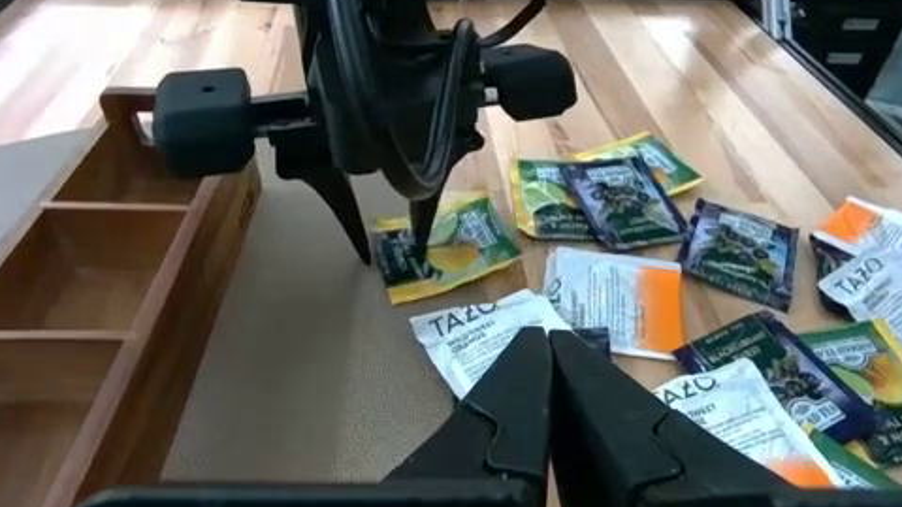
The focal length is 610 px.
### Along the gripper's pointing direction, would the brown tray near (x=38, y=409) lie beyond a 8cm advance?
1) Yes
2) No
1

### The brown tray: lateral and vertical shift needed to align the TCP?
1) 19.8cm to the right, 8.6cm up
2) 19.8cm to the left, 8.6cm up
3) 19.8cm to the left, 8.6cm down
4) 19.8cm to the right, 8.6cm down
3

